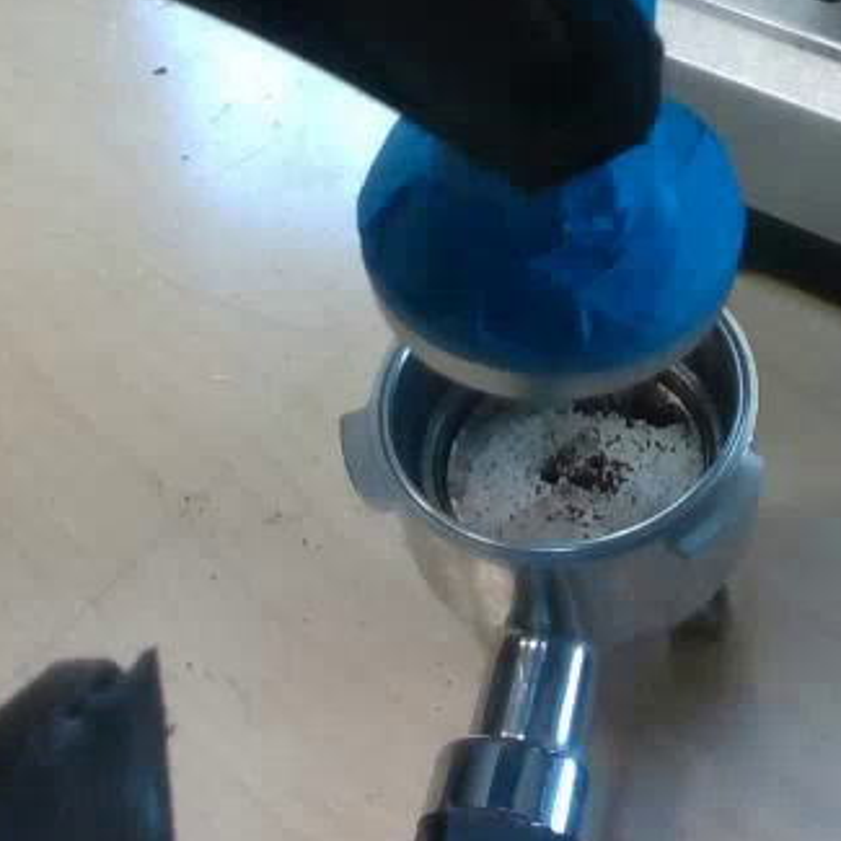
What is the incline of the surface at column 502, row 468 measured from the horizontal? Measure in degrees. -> 11
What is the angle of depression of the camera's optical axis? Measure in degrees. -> 47
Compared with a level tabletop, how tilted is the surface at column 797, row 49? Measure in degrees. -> 12
